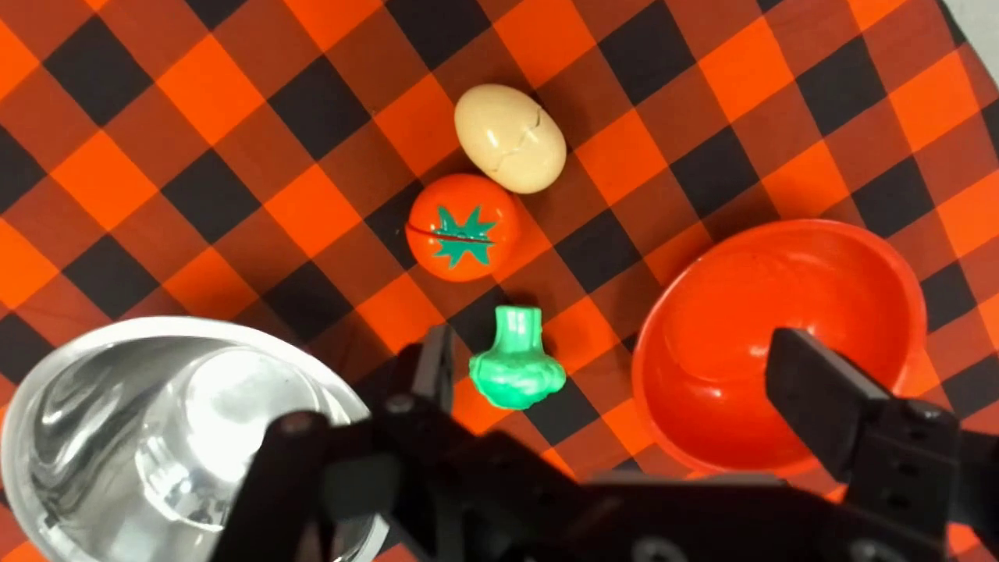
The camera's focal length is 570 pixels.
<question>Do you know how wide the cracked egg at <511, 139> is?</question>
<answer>4.3 centimeters</answer>
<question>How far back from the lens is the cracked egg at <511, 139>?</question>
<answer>28.3 centimeters</answer>
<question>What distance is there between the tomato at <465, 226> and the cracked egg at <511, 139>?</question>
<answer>4.9 centimeters</answer>
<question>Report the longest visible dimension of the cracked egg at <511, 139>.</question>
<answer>6.4 centimeters</answer>
